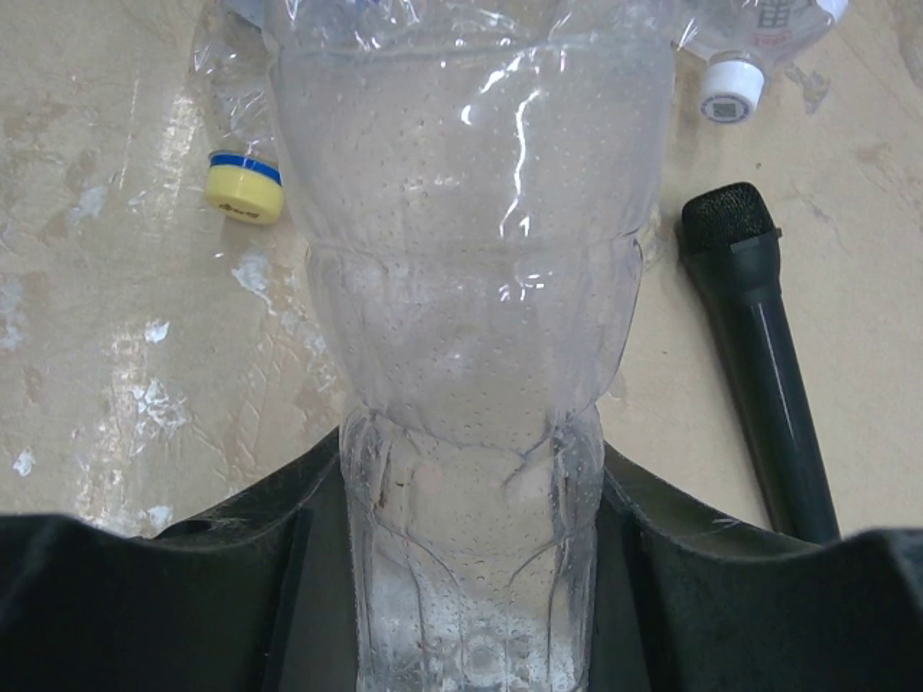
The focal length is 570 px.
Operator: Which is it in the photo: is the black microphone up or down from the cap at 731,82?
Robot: down
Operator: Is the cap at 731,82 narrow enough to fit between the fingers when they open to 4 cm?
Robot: yep
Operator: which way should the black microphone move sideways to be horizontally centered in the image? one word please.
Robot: left
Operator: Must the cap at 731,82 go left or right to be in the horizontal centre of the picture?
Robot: left
